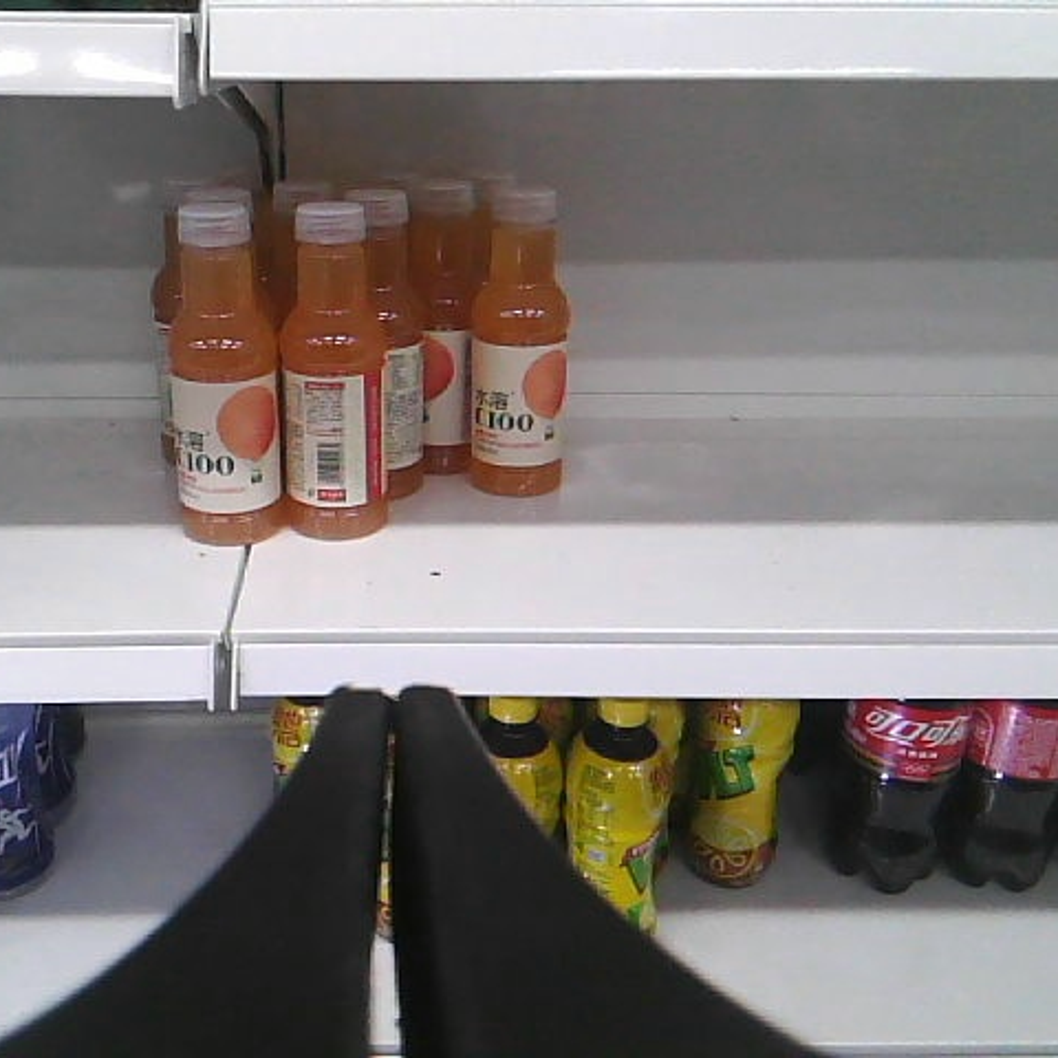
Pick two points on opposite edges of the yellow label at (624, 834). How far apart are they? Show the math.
Actual span ≈ 5.8 cm
Endpoints: (566, 829), (658, 838)
Span in pixels = √((658 - 566)² + (838 - 829)²) = 92 px
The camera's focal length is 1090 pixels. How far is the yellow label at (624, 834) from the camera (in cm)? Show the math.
Distance from the camera = focal length × actual span / span in pixels = 1090 × 5.8 / 92 = 68.7 cm
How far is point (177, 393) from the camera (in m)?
0.63
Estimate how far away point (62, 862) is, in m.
0.83
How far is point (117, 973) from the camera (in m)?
0.07
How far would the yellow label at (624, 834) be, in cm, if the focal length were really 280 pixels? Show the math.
Distance from the camera = focal length × actual span / span in pixels = 280 × 5.8 / 92 = 17.7 cm
